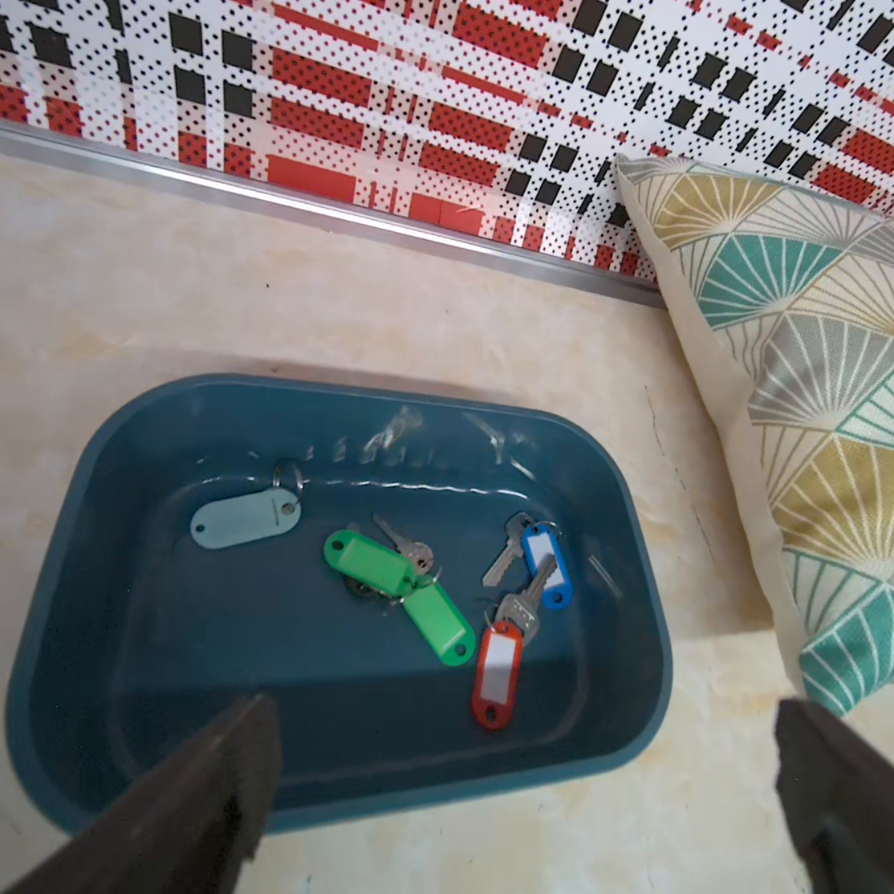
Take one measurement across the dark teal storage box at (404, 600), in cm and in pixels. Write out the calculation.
True span ≈ 24.6 cm
Endpoints: (30, 606), (658, 596)
Span in the image = √((658 − 30)² + (606 − 596)²) = 628 px
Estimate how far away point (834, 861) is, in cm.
8.0
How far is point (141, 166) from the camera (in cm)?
37.8
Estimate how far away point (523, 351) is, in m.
0.425
